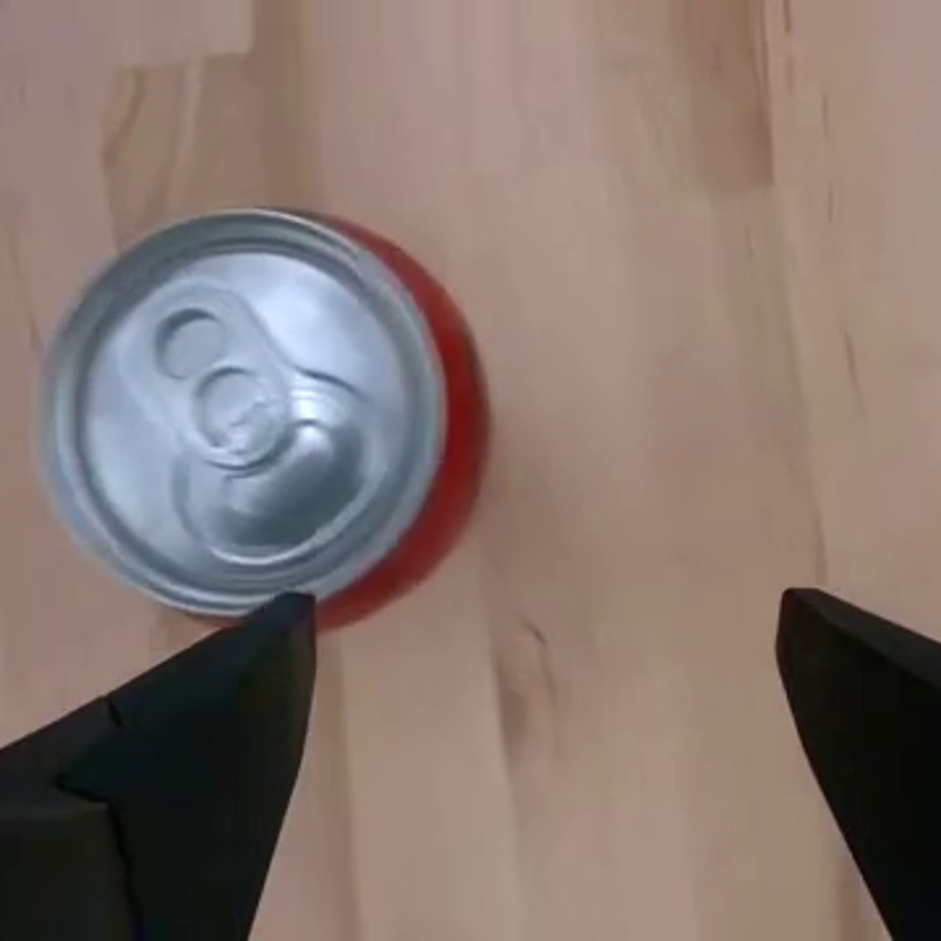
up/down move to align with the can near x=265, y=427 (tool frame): up 0.8 in
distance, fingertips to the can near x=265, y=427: 1.9 in
